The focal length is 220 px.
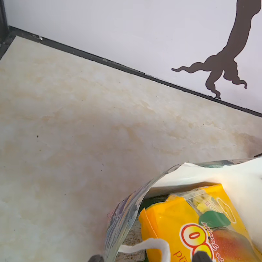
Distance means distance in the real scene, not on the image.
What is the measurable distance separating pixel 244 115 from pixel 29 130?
60.6cm

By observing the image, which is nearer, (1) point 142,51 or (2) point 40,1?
(2) point 40,1

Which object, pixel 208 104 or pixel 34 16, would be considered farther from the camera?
pixel 208 104

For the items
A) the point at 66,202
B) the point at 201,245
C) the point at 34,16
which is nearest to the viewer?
the point at 201,245

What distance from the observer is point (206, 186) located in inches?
11.06

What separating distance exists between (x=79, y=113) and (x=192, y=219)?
1.165 feet

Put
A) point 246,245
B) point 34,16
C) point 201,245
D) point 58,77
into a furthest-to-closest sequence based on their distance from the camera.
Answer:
point 34,16 → point 58,77 → point 246,245 → point 201,245

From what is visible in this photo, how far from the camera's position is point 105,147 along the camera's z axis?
46.7cm

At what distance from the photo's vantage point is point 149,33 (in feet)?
1.90

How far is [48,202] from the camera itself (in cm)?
37.8

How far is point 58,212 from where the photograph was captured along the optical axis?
0.37 meters

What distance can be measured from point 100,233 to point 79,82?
33.2cm

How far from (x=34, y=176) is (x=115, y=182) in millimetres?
147

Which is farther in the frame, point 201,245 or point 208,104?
point 208,104

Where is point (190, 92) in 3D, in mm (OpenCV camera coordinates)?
(193, -115, 692)

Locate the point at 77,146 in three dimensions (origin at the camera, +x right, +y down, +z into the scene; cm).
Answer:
(-10.7, 3.0, 45.2)

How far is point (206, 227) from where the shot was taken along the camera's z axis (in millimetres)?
210

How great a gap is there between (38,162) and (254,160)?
357 millimetres

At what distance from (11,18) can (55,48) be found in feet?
0.40

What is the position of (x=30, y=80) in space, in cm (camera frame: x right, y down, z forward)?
(-22.0, -10.3, 50.7)

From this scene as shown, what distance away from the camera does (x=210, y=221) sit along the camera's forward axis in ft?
0.72

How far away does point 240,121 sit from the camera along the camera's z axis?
0.65 metres

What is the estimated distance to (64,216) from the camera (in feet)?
1.22
